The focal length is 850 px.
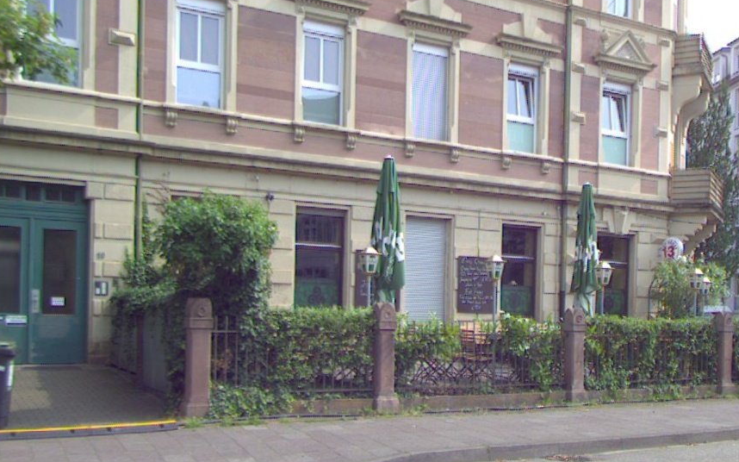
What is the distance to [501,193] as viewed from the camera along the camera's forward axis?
20136 millimetres

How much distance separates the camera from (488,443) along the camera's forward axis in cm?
936

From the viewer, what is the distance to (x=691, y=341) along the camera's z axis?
14675 mm

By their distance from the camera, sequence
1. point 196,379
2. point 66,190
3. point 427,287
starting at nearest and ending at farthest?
point 196,379 → point 66,190 → point 427,287

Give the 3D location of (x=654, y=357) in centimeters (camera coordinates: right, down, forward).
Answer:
(505, 214, 1459)

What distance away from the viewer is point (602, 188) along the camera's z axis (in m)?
21.3

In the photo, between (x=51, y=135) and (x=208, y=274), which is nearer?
(x=208, y=274)

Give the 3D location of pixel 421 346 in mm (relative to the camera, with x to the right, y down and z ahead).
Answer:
(767, 1622, 12247)

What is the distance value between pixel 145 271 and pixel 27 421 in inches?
269

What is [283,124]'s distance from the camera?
58.3ft

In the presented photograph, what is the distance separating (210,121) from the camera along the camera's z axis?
17095mm

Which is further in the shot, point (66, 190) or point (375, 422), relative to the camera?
point (66, 190)

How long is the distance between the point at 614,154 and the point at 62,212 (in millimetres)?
13610

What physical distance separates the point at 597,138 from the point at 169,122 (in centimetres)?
1096

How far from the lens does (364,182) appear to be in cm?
1856

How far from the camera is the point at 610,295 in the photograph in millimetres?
21858

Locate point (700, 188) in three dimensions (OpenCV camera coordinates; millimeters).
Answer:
(8742, -1079, 22073)

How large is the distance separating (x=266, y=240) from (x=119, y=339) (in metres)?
3.44

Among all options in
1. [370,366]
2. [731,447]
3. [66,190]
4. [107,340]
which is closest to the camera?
[731,447]

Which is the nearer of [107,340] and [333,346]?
[333,346]

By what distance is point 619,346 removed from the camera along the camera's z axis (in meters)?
14.3

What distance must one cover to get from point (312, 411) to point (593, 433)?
3629 millimetres

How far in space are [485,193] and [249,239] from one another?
1002 cm
